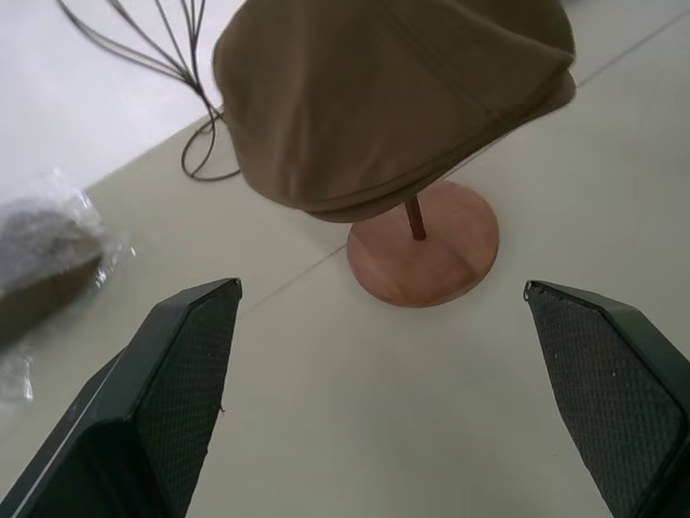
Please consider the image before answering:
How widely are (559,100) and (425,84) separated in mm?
60

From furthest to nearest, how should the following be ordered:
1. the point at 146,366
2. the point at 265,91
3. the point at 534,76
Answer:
the point at 265,91, the point at 534,76, the point at 146,366

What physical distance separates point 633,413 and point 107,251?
582 millimetres

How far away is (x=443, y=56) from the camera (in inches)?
7.43

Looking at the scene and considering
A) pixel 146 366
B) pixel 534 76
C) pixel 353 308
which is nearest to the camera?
pixel 146 366

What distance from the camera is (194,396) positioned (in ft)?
0.239

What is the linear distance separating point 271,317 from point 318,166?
0.208 m

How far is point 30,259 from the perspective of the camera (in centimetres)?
47.0

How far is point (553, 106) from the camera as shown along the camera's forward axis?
190 millimetres

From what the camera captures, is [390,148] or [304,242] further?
[304,242]

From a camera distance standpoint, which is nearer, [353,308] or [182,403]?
[182,403]

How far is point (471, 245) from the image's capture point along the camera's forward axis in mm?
367

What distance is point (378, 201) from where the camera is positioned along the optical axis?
0.741 feet

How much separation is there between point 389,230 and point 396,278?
0.055 metres

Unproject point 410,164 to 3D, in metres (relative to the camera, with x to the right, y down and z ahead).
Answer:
(0.031, -0.047, 0.207)

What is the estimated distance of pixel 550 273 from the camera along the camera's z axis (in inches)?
13.31

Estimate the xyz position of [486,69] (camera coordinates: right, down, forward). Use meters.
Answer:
(0.062, -0.085, 0.186)

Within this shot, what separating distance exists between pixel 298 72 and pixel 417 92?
6.3 centimetres

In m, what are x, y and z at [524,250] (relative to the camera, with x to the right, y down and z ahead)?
(0.151, -0.009, 0.358)

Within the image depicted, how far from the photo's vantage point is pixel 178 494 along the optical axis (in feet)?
0.220

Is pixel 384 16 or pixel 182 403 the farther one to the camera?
pixel 384 16

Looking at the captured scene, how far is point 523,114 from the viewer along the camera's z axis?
0.620ft
